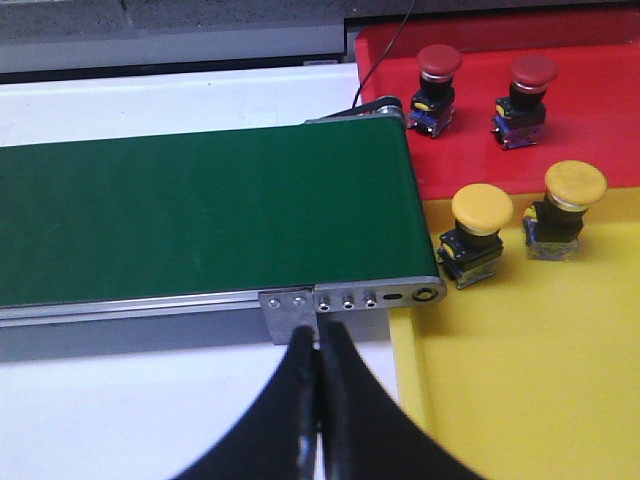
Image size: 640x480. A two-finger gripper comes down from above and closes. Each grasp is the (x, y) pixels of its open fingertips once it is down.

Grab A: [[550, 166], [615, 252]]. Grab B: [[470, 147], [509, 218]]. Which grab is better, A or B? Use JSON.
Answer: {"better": "A", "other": "misses"}

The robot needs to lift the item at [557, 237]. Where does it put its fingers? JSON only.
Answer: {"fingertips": [[519, 194], [606, 226]]}

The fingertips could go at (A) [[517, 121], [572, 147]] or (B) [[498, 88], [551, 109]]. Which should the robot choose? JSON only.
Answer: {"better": "B", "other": "misses"}

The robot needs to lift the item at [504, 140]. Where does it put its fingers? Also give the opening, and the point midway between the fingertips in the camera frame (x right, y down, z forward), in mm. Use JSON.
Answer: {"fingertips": [[489, 92], [562, 105]], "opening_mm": 58, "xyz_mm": [176, -109, 419]}

